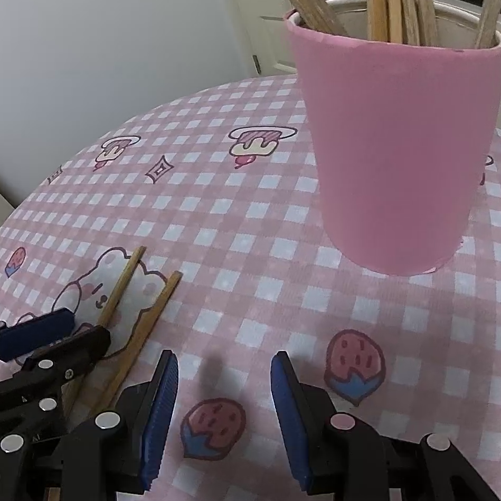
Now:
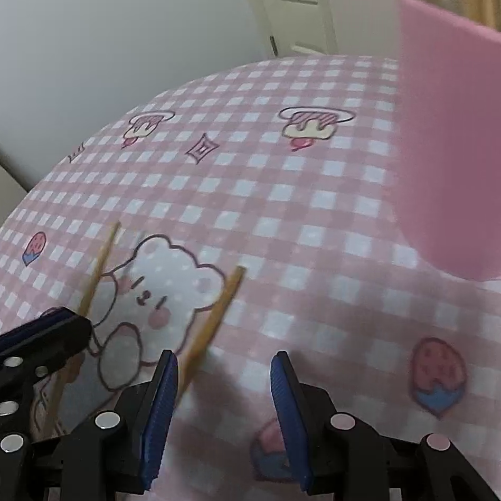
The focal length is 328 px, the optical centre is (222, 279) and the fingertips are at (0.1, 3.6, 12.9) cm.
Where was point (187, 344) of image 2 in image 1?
[132, 339]
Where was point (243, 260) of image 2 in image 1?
[183, 266]
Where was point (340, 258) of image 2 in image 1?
[266, 262]
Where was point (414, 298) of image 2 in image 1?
[334, 294]
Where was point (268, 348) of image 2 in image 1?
[199, 342]
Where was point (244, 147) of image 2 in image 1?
[194, 167]
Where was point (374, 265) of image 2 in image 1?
[297, 266]
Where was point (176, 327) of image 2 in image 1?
[124, 325]
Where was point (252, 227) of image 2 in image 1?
[194, 238]
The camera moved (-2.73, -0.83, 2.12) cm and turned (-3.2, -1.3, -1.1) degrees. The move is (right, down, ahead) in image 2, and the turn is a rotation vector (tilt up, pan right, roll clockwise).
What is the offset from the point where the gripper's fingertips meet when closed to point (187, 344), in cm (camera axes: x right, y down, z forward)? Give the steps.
In image 1: (132, 339)
Lens distortion: small
Without the rotation = (132, 339) rotated by (3.2, 1.3, 1.1) degrees = (140, 318)
Disparity in x = 140 - 187 = -47 px
Pixels from centre = 140 - 222 = -82 px
Depth = (focal length * move right - pixels from centre * move ahead) / disparity = (328 * (-2.73) - (-82) * 2.12) / (-47) = (-895.44 - (-173.84)) / (-47) = -721.6 / (-47) = 15.4 cm
Right of the camera = (x - centre x) * depth / focal length = (187 - 222) * 15.4 / 328 = -1.6 cm
Down from the camera = (y - centre y) * depth / focal length = (344 - 279) * 15.4 / 328 = 3.1 cm
From the fingertips = (right, down, depth) - fingertips = (-1.6, 3.1, 15.4) - (0.1, 3.6, 12.9) = (-1.7, -0.5, 2.5) cm
Is that point where the fingertips would close? no
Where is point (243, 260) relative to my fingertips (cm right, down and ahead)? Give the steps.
In image 1: (183, 266)
Lens distortion: small
Without the rotation = (183, 266) rotated by (3.2, 1.3, 1.1) degrees = (191, 247)
Disparity in x = 191 - 243 = -52 px
Pixels from centre = 191 - 222 = -31 px
Depth = (focal length * move right - pixels from centre * move ahead) / disparity = (328 * (-2.73) - (-31) * 2.12) / (-52) = (-895.44 - (-65.72)) / (-52) = -829.72 / (-52) = 16.0 cm
Right of the camera = (x - centre x) * depth / focal length = (243 - 222) * 16.0 / 328 = 1.0 cm
Down from the camera = (y - centre y) * depth / focal length = (260 - 279) * 16.0 / 328 = -0.9 cm
From the fingertips = (right, down, depth) - fingertips = (1.0, -0.9, 16.0) - (0.1, 3.6, 12.9) = (0.9, -4.5, 3.1) cm
Is that point where the fingertips would close? no
